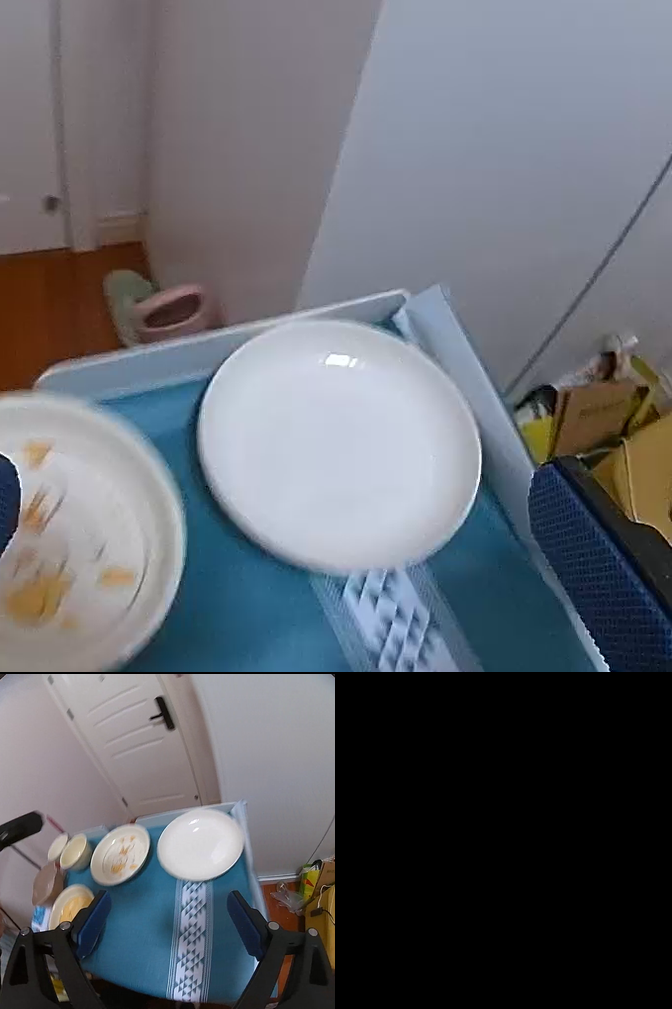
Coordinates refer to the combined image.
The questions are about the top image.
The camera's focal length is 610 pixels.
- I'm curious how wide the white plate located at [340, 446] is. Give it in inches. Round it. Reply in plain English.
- Measured across, the white plate located at [340, 446] comes to 7 inches.
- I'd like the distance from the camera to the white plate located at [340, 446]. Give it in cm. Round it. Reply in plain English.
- The camera is separated from the white plate located at [340, 446] by 41 centimetres.
